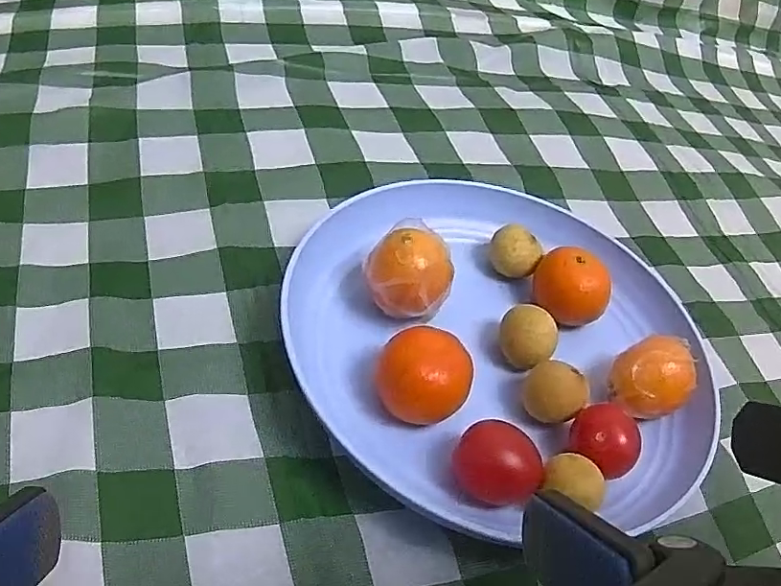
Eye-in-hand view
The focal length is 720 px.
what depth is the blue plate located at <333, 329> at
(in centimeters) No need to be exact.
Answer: 30 cm
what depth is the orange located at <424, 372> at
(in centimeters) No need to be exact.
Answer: 26 cm
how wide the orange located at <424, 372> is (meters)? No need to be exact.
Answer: 0.04 m
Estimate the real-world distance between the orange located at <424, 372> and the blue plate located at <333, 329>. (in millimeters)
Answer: 53 mm
